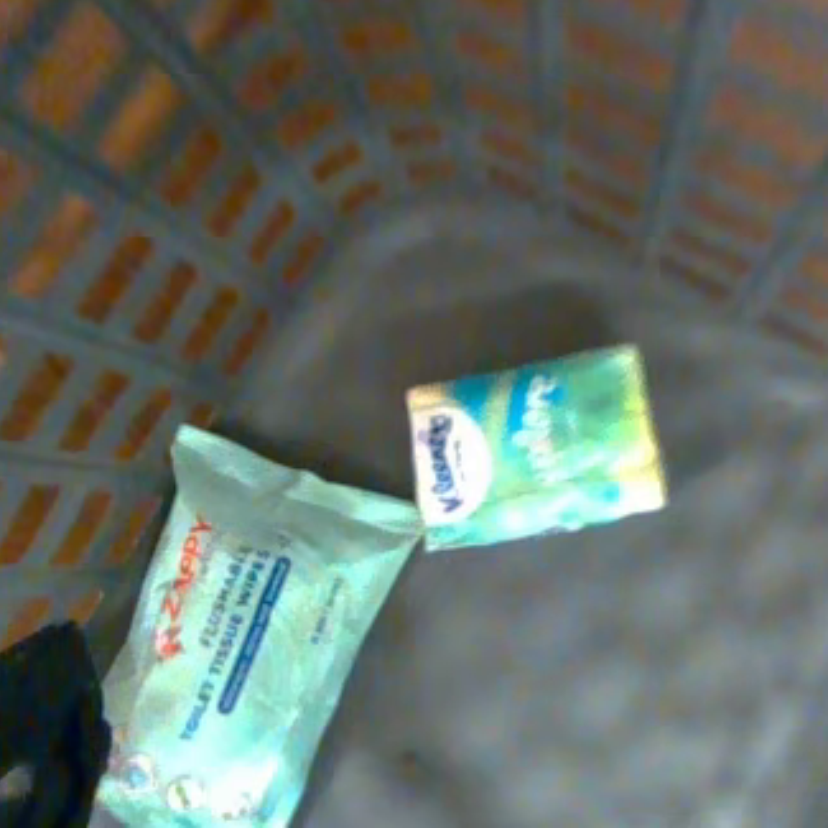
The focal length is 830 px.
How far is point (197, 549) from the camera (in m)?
0.26
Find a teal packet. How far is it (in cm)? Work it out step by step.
Pixel: (284, 546)
Edges: (137, 617), (339, 687)
Size in pixels = sqrt((339 - 137)^2 + (687 - 617)^2) = 214 px
Physical size: about 6.7 cm
Depth = focal length * physical size / size in pixels = 830 * 6.7 / 214 = 26.0 cm
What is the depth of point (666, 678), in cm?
26.2
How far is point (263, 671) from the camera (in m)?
0.25
